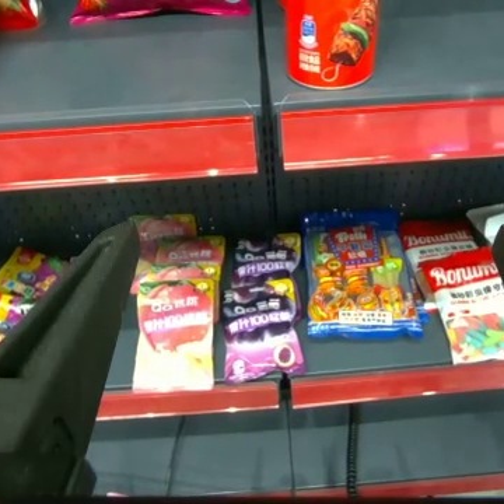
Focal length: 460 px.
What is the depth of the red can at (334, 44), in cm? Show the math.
Real size ≈ 6.1 cm
Endpoints: (287, 44), (375, 44)
Apparent size = 375 - 287 = 88 px
Depth = focal length * real size / apparent size = 460 * 6.1 / 88 = 31.9 cm
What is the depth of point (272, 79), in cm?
33.5
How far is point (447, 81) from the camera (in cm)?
31.9
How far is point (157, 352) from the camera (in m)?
0.633
